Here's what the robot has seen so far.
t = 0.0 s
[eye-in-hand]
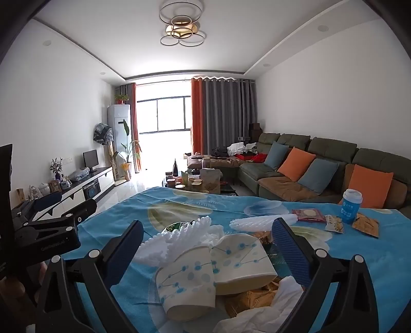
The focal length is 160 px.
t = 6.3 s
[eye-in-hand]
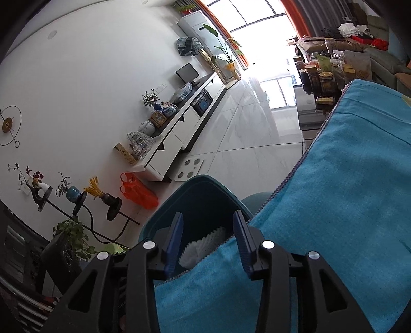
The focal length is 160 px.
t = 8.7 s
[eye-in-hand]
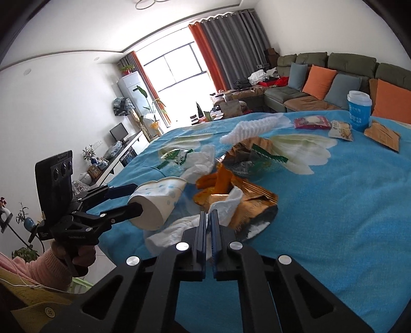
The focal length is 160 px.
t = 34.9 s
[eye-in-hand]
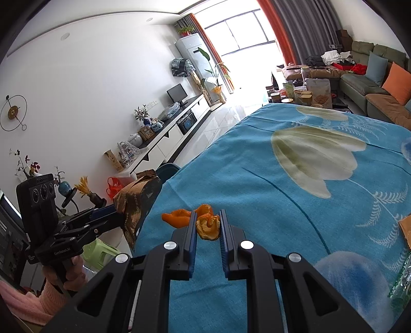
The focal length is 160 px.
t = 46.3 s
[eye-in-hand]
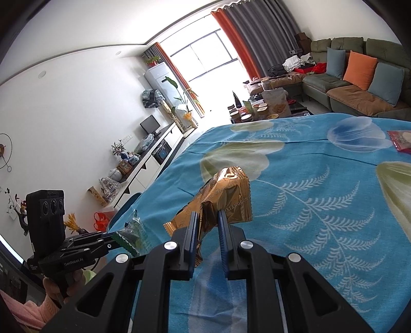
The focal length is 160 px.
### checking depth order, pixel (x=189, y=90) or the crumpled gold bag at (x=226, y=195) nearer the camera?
The crumpled gold bag at (x=226, y=195)

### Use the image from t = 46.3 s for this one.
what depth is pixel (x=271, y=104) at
0.89 meters

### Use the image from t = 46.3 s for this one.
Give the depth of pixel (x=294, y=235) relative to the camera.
0.13 meters

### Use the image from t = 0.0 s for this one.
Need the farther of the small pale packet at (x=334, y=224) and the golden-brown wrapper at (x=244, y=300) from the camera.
The small pale packet

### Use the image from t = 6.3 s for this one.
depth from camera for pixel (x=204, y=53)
2.14 meters

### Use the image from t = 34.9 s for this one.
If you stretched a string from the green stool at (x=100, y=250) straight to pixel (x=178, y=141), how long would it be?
1.60 meters

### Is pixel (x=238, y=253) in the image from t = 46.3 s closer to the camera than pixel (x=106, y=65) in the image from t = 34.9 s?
Yes

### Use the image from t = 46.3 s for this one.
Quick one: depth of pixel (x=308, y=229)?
0.13 meters

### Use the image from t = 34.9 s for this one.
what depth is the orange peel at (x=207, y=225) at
0.10 meters

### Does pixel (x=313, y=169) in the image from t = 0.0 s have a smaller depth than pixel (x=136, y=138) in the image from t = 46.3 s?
Yes

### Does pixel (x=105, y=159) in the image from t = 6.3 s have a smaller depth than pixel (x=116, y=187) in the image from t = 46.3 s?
Yes

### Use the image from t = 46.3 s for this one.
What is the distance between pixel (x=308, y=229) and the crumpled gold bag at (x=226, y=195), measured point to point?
0.09 meters

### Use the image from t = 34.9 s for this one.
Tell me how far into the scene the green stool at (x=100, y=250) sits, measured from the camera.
0.95 meters

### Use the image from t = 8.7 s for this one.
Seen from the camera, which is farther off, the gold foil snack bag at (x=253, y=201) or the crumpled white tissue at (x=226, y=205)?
The gold foil snack bag

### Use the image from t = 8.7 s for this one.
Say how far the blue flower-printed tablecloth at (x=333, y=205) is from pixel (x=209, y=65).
3.70 meters

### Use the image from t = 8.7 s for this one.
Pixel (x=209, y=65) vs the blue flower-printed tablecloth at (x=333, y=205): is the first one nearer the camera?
No

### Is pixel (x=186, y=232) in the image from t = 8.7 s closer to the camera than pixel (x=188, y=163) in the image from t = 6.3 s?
Yes

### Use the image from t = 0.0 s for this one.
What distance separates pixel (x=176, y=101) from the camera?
3.62 meters

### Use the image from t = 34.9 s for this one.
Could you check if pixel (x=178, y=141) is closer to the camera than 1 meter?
No

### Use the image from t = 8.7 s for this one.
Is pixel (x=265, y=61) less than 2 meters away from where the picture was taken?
No

